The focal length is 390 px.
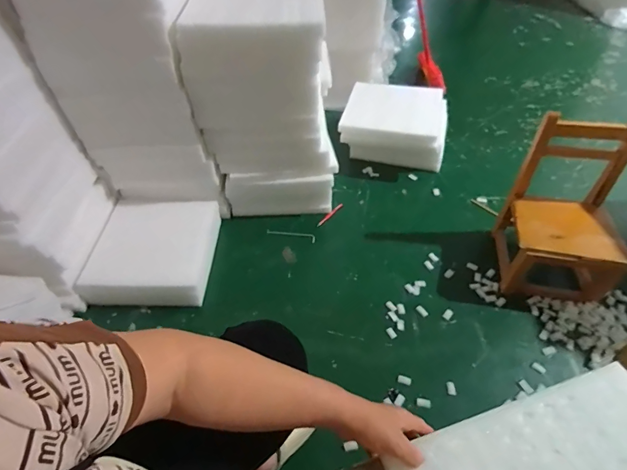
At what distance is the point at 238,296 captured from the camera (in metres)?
1.091

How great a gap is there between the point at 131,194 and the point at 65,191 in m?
0.234

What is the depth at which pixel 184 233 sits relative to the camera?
1167 millimetres

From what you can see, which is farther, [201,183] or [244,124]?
[201,183]

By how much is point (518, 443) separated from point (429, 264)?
737mm

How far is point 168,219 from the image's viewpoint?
118.9cm

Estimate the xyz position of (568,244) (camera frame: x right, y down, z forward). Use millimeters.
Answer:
(648, 24, 1024)

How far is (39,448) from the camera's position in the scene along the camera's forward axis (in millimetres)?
199

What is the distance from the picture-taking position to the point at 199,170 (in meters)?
1.159

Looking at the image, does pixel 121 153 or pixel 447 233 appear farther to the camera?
pixel 447 233

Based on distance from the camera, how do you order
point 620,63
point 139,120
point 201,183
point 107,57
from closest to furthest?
1. point 107,57
2. point 139,120
3. point 201,183
4. point 620,63

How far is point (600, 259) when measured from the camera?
98.6cm

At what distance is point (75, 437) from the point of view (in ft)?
0.769

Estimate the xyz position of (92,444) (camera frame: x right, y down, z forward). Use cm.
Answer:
(-15.5, 14.6, 26.1)

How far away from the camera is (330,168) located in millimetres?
1201

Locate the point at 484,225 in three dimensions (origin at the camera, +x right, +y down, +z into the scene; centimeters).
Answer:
(55.9, -3.2, 130.0)

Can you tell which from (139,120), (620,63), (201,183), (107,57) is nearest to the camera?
(107,57)

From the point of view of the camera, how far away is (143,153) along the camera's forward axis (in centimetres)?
109.9

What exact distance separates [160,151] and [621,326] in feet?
4.328

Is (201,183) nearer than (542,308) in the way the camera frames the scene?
No

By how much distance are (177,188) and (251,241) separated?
288 mm

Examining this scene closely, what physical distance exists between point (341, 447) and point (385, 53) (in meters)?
1.851

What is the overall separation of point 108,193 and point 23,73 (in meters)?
0.413
